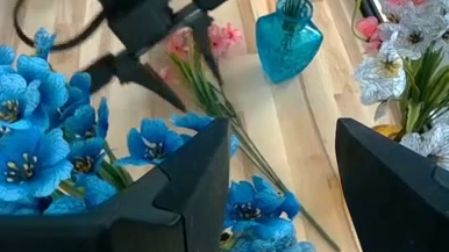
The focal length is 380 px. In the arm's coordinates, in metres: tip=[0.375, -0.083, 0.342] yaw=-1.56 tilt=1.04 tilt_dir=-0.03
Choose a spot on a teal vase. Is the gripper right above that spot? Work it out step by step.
Teal vase: pixel (287, 34)
Spot straight below the gripper: (267, 218)
Error right in the picture ≈ 0.045 m
Error up in the picture ≈ 0.283 m
Picture right, in the arm's axes = (cos(yaw), sin(yaw)) = (cos(-1.56), sin(-1.56)) = (0.011, -1.000)
Picture up, in the arm's axes = (-sin(yaw), cos(yaw)) = (1.000, 0.011)
Move = error right × picture right + error up × picture up = 0.045 × (0.011, -1.000) + 0.283 × (1.000, 0.011) = (0.283, -0.042) m
New position = tip + move = (0.375, -0.083) + (0.283, -0.042) = (0.658, -0.125) m
Distance to move = √(0.283² + (-0.042)²) = 0.286 m
Lined up (within 0.02 m)? 0.286 ≥ 0.02, so no
